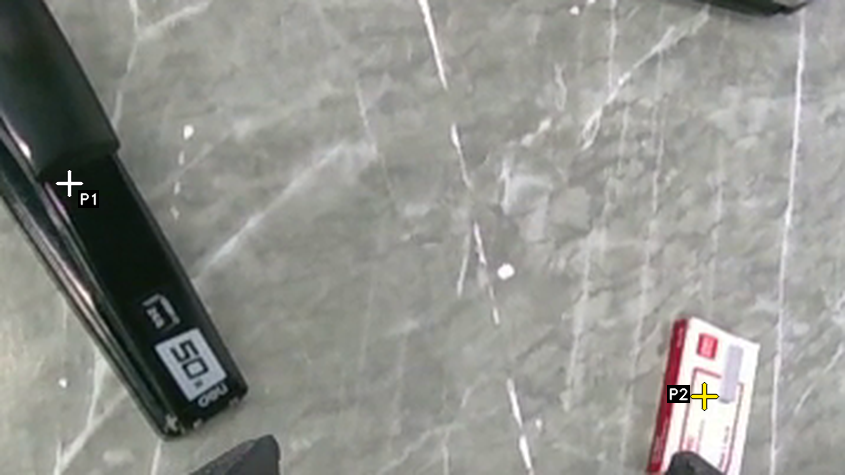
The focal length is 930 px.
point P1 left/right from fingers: Left by 116 millimetres
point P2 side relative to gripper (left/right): Right
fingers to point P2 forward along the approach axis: 153 millimetres
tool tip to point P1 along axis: 113 millimetres
